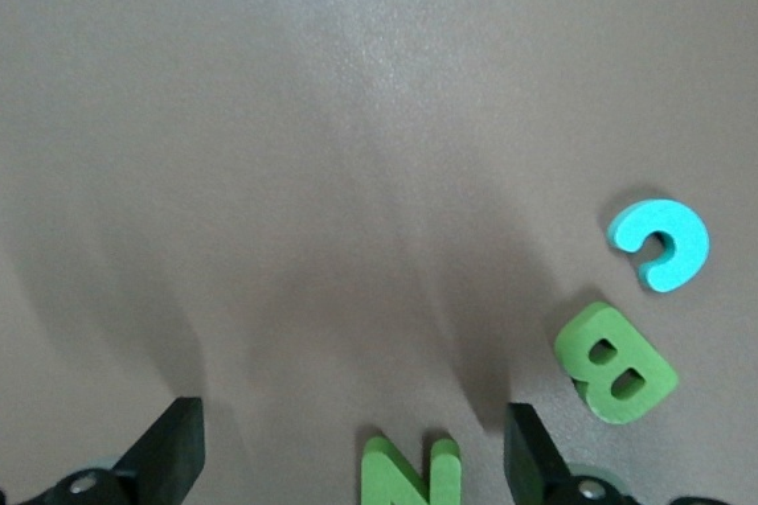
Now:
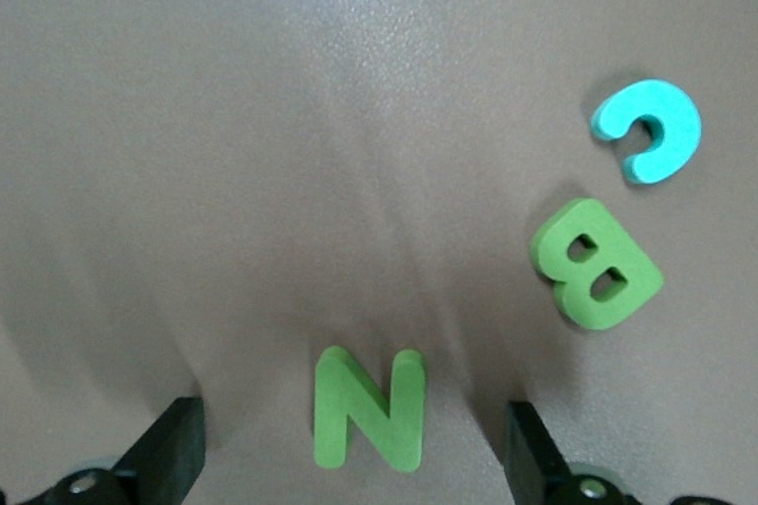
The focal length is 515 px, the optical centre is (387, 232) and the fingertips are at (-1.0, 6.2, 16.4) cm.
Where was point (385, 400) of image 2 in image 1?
[425, 487]
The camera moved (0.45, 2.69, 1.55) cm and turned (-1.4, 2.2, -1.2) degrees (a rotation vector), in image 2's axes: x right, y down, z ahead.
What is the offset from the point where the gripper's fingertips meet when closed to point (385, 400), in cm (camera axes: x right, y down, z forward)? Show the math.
Same point in image 1: (425, 487)
Lens distortion: small
Corrected for the turn = (425, 487) rotated by (1.4, -2.2, 1.2) degrees = (400, 472)
Disparity in y = 472 - 400 = 72 px
Pixels from centre = 472 - 232 = 240 px
Depth = (focal length · move down - pixels from centre · move ahead) / disparity = (515 · 2.69 - 240 · 1.55) / 72 = (1385.35 - 372) / 72 = 1013.35 / 72 = 14.1 cm
Right of the camera = (x - centre x) · depth / focal length = (385 - 387) · 14.1 / 515 = -0.1 cm
Down from the camera = (y - centre y) · depth / focal length = (400 - 232) · 14.1 / 515 = 4.6 cm
From the fingertips = (right, down, depth) - fingertips = (-0.1, 4.6, 14.1) - (-1.0, 6.2, 16.4) = (0.9, -1.6, -2.3) cm
Would the fingertips close on that exact spot? maybe
